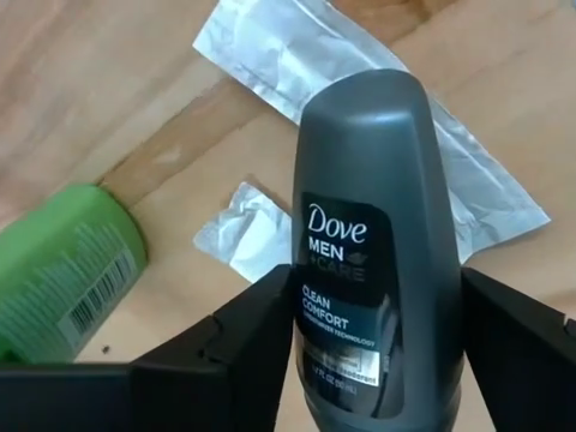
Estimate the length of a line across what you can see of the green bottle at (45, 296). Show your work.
Actual size ≈ 3.5 cm
Edge pixels: (0, 233), (82, 347)
Size in the image = √((82 − 0)² + (347 − 233)²) = 140 px
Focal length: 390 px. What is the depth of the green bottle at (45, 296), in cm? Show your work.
Distance from the camera = focal length × actual size / size in the image = 390 × 3.5 / 140 = 9.8 cm
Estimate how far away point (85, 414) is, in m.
0.035
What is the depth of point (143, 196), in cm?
11.6
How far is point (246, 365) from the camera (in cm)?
6.4
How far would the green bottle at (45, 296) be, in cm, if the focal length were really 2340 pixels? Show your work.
Distance from the camera = focal length × actual size / size in the image = 2340 × 3.5 / 140 = 58.5 cm
